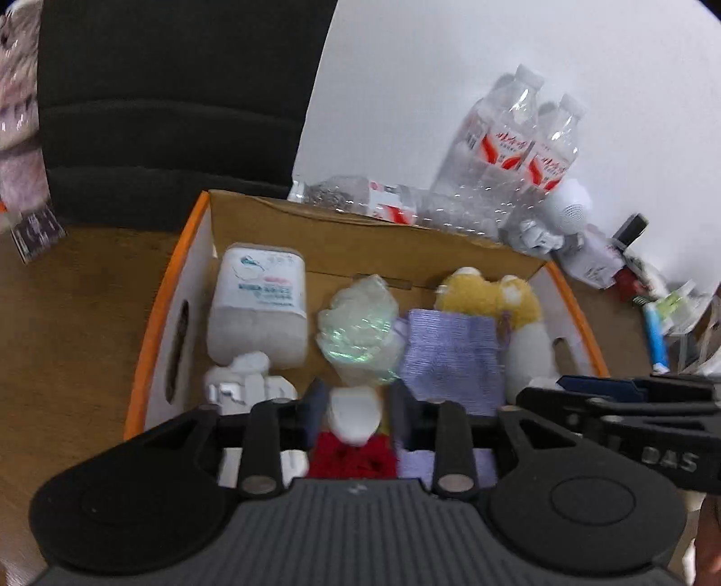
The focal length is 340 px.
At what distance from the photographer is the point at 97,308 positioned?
208 mm

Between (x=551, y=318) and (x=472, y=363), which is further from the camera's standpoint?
(x=551, y=318)

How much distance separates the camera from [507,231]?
434 millimetres

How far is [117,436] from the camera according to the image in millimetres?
163

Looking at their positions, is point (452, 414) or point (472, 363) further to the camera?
point (472, 363)

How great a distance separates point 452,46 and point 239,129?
230 mm

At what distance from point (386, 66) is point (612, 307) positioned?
494mm

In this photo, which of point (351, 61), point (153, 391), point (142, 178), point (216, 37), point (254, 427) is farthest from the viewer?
point (351, 61)

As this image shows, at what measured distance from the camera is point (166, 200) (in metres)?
0.251

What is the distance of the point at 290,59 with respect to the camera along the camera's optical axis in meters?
0.178

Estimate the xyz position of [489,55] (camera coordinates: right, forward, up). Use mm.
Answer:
(135, 264, 261)

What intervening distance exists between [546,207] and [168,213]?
427 millimetres

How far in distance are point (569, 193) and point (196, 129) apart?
1.352ft

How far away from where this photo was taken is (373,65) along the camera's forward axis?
277 mm

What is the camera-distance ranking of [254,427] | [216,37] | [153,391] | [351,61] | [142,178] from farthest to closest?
[351,61] → [142,178] → [216,37] → [153,391] → [254,427]

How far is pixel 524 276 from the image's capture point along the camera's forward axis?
31.6cm

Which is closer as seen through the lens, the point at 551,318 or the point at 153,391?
the point at 153,391

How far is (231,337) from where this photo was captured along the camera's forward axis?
19.6 centimetres

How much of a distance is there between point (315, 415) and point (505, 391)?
0.200 meters

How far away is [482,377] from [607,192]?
41.8 cm

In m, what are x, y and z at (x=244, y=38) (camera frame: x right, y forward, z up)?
(-0.077, 0.161, 0.176)

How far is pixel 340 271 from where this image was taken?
0.942ft

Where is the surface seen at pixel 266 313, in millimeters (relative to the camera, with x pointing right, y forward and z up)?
(-59, 206, -6)
